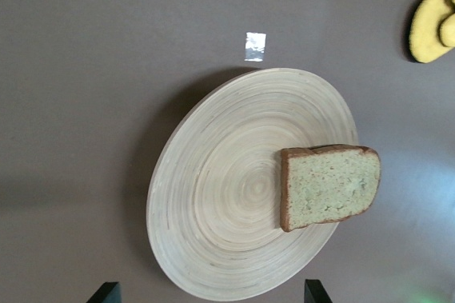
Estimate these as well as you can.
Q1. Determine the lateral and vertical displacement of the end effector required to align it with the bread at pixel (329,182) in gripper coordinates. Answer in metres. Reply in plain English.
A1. The in-plane displacement from the gripper axis to the bread at pixel (329,182) amounts to 0.139 m to the right and 0.023 m up.

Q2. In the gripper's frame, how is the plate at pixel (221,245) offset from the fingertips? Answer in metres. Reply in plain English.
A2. The TCP reaches the plate at pixel (221,245) after a tool-frame translation of 0.006 m to the left, 0.056 m down and 0.230 m forward.

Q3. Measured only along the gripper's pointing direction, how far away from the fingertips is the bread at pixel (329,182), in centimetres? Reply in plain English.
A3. To be level with the bread at pixel (329,182), the gripper must still advance 25.5 cm.

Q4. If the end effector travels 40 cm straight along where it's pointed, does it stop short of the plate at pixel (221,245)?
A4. No

